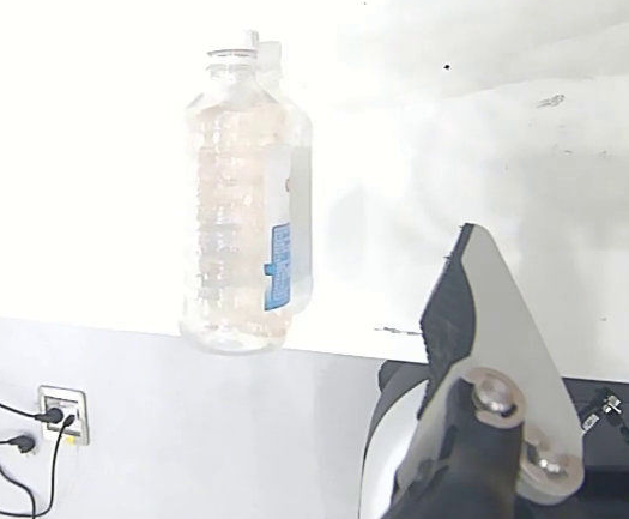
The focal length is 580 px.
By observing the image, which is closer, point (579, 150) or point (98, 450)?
point (579, 150)

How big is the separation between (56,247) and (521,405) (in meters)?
0.363

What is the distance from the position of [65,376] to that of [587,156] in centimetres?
103.1

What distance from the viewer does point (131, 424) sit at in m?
1.091

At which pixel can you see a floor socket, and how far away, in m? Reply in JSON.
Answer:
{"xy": [59, 410], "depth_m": 1.107}

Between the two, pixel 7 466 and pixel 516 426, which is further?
pixel 7 466

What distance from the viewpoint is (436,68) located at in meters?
0.331

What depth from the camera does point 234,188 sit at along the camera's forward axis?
1.021ft

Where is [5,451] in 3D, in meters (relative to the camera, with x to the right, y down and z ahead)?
(-0.650, 0.420, 1.147)

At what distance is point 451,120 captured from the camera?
0.336 meters

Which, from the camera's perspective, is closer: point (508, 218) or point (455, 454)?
point (455, 454)

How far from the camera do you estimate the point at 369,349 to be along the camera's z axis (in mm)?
371

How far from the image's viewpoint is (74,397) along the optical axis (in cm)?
109.7

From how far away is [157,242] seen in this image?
1.242 feet

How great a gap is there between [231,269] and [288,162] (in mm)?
67

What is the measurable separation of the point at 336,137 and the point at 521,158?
98 mm

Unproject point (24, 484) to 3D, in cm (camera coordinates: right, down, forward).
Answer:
(-60.6, 48.8, 115.4)

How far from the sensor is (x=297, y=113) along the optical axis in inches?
13.06

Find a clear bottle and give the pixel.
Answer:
[249,210]
